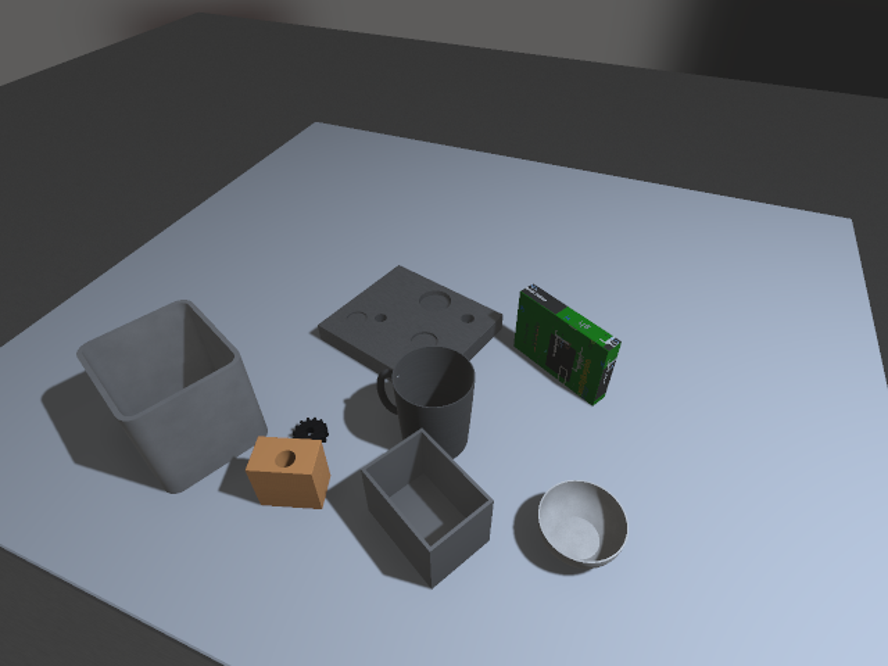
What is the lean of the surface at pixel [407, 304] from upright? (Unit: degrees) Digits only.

90

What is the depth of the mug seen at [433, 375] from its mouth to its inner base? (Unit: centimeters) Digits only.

11.2

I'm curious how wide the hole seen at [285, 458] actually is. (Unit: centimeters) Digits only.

2.2

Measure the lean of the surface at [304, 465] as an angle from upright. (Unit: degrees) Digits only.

89

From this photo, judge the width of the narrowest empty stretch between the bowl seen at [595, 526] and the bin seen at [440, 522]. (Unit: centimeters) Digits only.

5.0

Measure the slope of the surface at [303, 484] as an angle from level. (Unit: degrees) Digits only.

90

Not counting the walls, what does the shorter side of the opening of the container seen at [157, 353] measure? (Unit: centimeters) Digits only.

12.6

